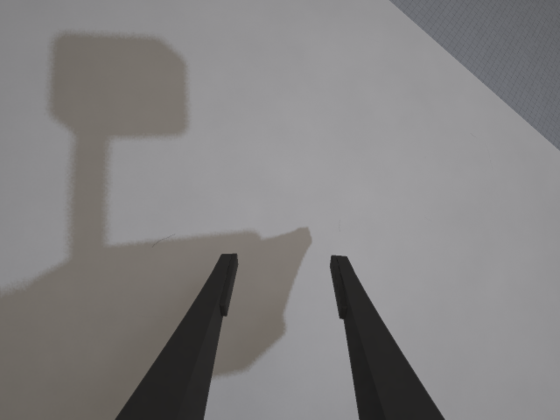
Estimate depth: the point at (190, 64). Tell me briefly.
Around 15.0cm.
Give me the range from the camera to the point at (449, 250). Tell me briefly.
Around 16.9cm.
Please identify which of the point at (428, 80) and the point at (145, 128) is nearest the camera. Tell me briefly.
the point at (145, 128)
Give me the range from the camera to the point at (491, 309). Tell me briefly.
Approximately 16.8cm.
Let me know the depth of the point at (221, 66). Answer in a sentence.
It's about 15.4cm away.
